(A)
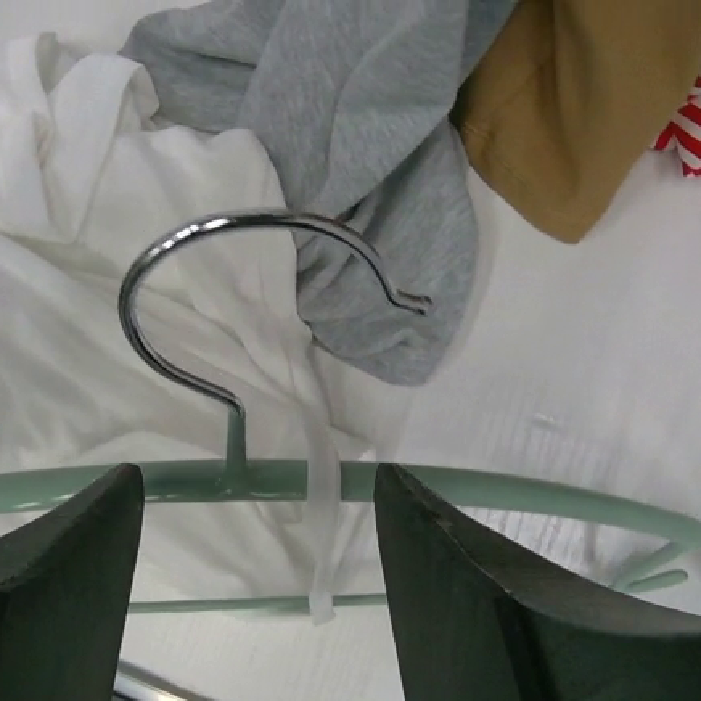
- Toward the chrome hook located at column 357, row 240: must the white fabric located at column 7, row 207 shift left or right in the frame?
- Right
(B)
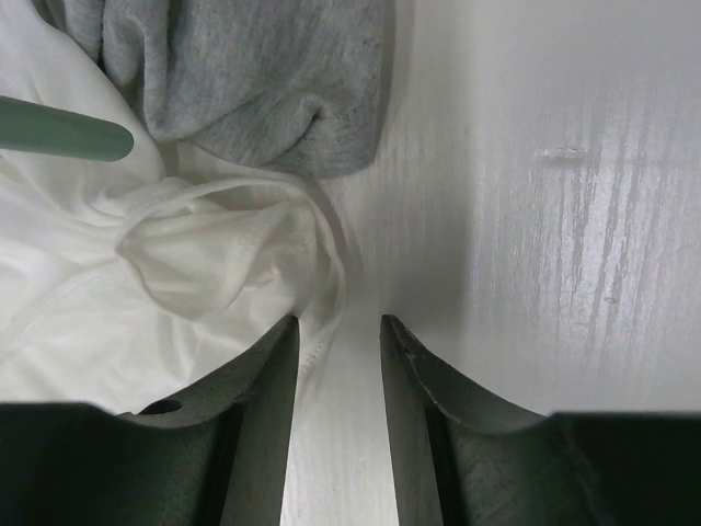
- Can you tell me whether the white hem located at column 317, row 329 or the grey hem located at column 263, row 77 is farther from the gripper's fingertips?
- The grey hem
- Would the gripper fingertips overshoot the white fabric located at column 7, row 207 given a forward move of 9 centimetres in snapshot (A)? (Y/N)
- N
